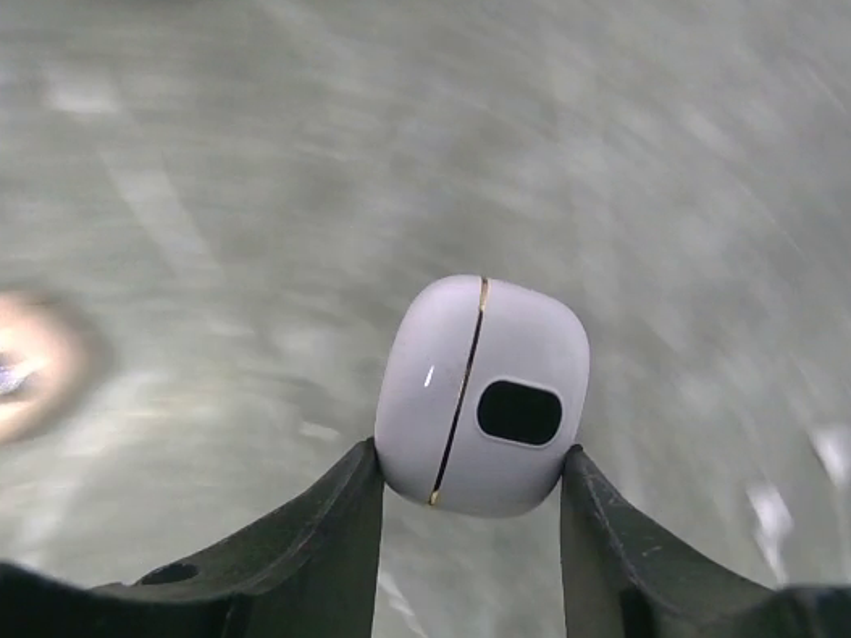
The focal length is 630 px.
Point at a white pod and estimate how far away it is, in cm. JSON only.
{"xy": [485, 378], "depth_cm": 13.2}
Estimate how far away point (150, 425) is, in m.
0.251
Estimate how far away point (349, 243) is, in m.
0.275
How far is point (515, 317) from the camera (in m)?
0.132
